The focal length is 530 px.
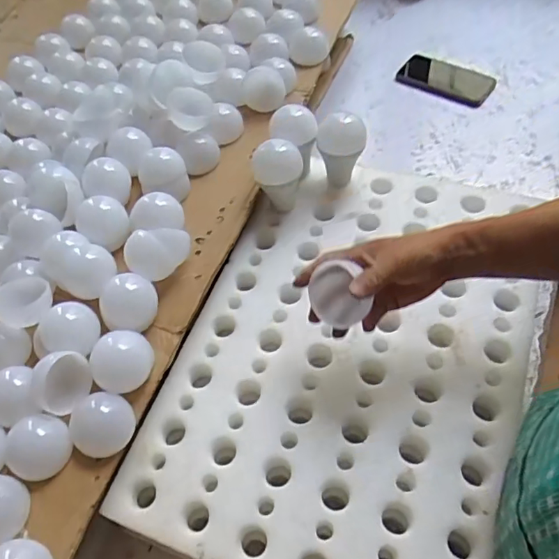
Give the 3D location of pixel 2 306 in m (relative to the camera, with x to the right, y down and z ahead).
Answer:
(-0.317, 0.031, 0.586)

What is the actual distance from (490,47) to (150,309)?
0.877 m

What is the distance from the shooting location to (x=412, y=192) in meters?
0.756

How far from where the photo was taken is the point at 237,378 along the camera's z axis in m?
0.603

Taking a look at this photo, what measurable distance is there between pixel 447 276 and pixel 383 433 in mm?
179

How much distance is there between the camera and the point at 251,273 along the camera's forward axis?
0.689 m

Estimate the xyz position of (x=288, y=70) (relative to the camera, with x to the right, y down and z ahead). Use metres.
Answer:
(0.014, -0.339, 0.874)

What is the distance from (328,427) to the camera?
22.42 inches

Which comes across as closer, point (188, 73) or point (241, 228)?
point (241, 228)

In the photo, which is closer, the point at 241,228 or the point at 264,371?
the point at 264,371

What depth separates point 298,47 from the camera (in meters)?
0.936

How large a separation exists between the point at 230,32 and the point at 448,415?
734 millimetres

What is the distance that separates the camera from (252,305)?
2.175 ft

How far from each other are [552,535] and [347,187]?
53.0 centimetres

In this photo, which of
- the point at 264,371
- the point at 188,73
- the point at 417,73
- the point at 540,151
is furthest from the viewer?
the point at 417,73

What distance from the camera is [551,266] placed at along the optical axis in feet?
1.675

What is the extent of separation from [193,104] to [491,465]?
60.1cm

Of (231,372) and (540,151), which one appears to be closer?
(231,372)

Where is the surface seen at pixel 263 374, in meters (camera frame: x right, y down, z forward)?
(-0.019, 0.109, 0.605)

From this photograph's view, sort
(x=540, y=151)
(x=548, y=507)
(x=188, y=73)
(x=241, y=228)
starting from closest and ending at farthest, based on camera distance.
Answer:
(x=548, y=507), (x=241, y=228), (x=188, y=73), (x=540, y=151)

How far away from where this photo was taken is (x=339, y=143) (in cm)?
71.1

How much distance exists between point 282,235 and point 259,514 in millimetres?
350

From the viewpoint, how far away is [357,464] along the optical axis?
1.791 feet
